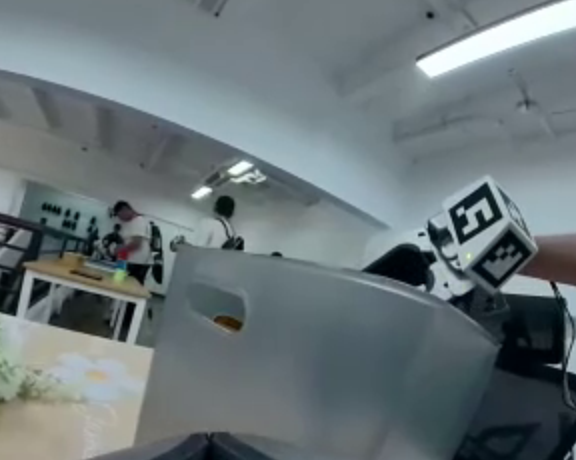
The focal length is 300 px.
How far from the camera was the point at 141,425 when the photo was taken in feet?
0.844

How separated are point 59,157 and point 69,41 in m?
2.842

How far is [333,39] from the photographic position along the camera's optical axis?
3.185m

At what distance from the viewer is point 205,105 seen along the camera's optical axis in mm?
2938

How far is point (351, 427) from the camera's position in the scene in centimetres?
12.8

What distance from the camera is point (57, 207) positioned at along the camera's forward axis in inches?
163.10

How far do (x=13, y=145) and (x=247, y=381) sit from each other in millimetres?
5988

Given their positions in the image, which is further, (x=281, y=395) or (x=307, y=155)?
(x=307, y=155)

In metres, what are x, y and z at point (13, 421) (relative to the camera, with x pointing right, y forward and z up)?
(-0.322, 0.217, -0.223)

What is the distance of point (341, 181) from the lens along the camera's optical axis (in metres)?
3.745

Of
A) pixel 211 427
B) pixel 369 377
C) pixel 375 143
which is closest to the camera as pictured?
pixel 369 377

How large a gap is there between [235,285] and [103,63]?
3207mm

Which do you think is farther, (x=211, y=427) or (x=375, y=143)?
(x=375, y=143)

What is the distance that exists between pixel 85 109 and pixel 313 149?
3.938 metres

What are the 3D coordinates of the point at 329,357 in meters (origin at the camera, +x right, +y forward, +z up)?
(0.022, 0.140, -0.060)

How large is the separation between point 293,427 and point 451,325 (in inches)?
4.01

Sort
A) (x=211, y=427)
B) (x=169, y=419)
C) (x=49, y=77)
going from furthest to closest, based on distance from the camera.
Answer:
(x=49, y=77) → (x=169, y=419) → (x=211, y=427)

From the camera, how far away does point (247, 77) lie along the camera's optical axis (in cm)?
318.3

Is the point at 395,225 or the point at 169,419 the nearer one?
the point at 169,419

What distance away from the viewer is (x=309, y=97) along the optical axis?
357.3 cm

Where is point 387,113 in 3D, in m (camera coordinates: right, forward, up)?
(1.294, 3.969, 1.506)

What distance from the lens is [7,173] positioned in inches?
144.86

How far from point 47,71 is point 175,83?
1.221 meters
